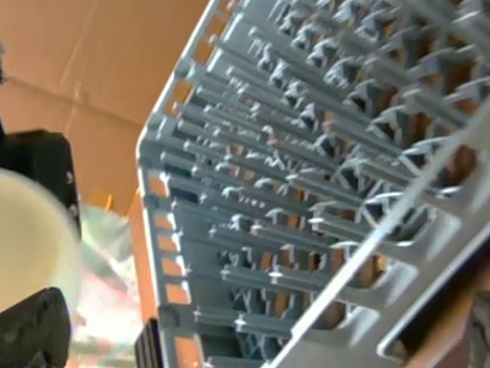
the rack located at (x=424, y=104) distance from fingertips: 0.225 metres
